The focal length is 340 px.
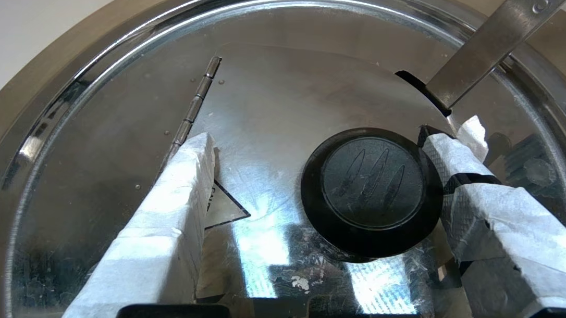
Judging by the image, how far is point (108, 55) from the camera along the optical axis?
13.0 cm

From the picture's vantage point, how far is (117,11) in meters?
0.16

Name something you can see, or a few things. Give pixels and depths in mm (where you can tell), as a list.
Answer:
- black knob [372, 188]
- slanting ladle handle [502, 24]
- stainless lid [289, 102]: 117 mm

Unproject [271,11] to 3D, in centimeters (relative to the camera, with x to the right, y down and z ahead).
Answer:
(-0.5, -6.8, 15.3)

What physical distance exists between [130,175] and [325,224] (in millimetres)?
69

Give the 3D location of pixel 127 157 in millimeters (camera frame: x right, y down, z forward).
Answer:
(-53, -1, 116)

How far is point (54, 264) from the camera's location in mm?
101

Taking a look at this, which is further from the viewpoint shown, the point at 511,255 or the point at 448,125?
the point at 448,125

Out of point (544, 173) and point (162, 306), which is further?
point (544, 173)

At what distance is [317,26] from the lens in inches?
5.83

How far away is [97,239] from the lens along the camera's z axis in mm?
104

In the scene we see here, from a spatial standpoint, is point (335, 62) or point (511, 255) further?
point (335, 62)

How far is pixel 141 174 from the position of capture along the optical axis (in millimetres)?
113

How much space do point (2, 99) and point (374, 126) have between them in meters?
0.16

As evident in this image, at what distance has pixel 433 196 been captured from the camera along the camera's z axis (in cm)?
8.2

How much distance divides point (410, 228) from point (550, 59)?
0.11m

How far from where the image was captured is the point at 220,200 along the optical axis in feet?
0.34

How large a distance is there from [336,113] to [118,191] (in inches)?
3.00
